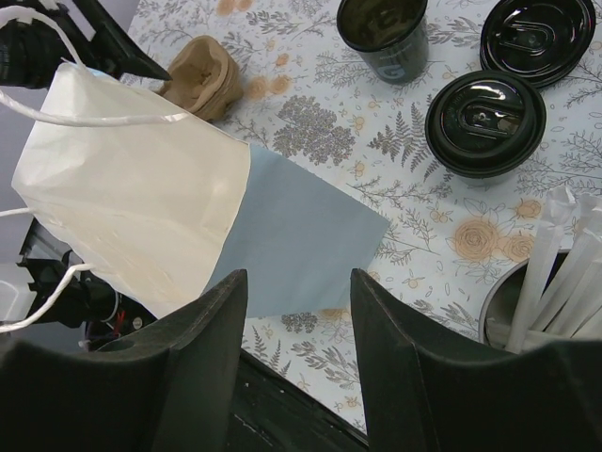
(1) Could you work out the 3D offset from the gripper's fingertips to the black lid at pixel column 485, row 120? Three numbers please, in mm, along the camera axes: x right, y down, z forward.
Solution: (146, -106, 139)
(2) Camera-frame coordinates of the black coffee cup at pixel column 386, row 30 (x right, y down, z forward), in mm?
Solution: (100, -235, 431)
